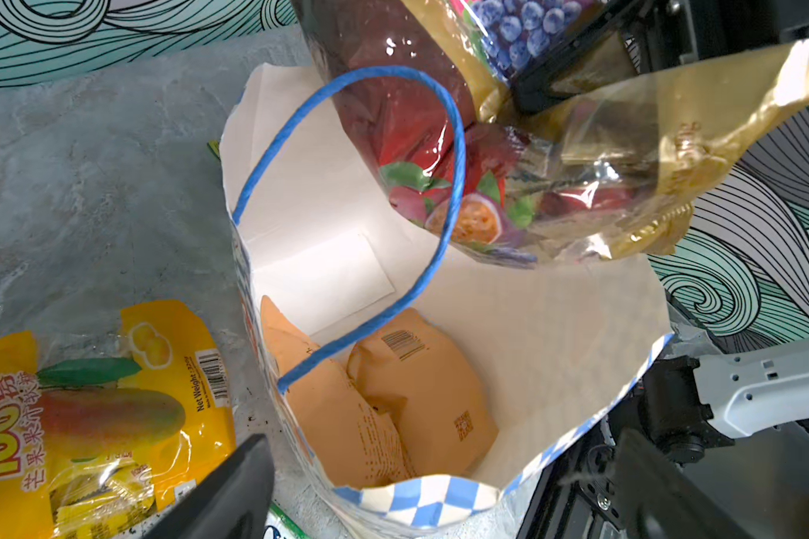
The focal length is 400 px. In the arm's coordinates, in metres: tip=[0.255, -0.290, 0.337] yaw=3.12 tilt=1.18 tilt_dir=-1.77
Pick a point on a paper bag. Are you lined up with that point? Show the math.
Paper bag: at (559, 331)
Going straight down, the gripper lands at: (363, 492)
Error right in the picture ≈ 0.184 m
Error up in the picture ≈ 0.130 m
Picture right, in the arm's axes = (cos(yaw), sin(yaw)) = (cos(3.12), sin(3.12)) = (-1.000, 0.022)
Picture up, in the arm's axes = (-sin(yaw), cos(yaw)) = (-0.022, -1.000)
Move = error right * picture right + error up * picture up = 0.184 * (-1.000, 0.022) + 0.130 * (-0.022, -1.000) = (-0.187, -0.126) m
Target = tip + move = (0.255, -0.290) + (-0.187, -0.126) = (0.068, -0.416) m
Distance to move = sqrt((-0.187)^2 + (-0.126)^2) = 0.225 m
Lined up (within 0.02 m)? 0.225 >= 0.02, so no
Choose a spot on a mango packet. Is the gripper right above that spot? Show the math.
Mango packet: at (59, 450)
Going straight down, the gripper lands at: (363, 492)
Error right in the picture ≈ -0.155 m
Error up in the picture ≈ 0.036 m
Picture right, in the arm's axes = (cos(yaw), sin(yaw)) = (cos(3.12), sin(3.12)) = (-1.000, 0.022)
Picture up, in the arm's axes = (-sin(yaw), cos(yaw)) = (-0.022, -1.000)
Move = error right * picture right + error up * picture up = -0.155 * (-1.000, 0.022) + 0.036 * (-0.022, -1.000) = (0.154, -0.039) m
Target = tip + move = (0.255, -0.290) + (0.154, -0.039) = (0.409, -0.329) m
Distance to move = sqrt(0.154^2 + (-0.039)^2) = 0.159 m
Lined up (within 0.02 m)? 0.159 >= 0.02, so no
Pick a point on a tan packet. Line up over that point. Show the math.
Tan packet: at (414, 377)
Going straight down, the gripper lands at: (363, 492)
Error right in the picture ≈ 0.089 m
Error up in the picture ≈ 0.115 m
Picture right, in the arm's axes = (cos(yaw), sin(yaw)) = (cos(3.12), sin(3.12)) = (-1.000, 0.022)
Picture up, in the arm's axes = (-sin(yaw), cos(yaw)) = (-0.022, -1.000)
Move = error right * picture right + error up * picture up = 0.089 * (-1.000, 0.022) + 0.115 * (-0.022, -1.000) = (-0.092, -0.113) m
Target = tip + move = (0.255, -0.290) + (-0.092, -0.113) = (0.163, -0.403) m
Distance to move = sqrt((-0.092)^2 + (-0.113)^2) = 0.146 m
Lined up before the move (within 0.02 m)? 0.146 >= 0.02, so no
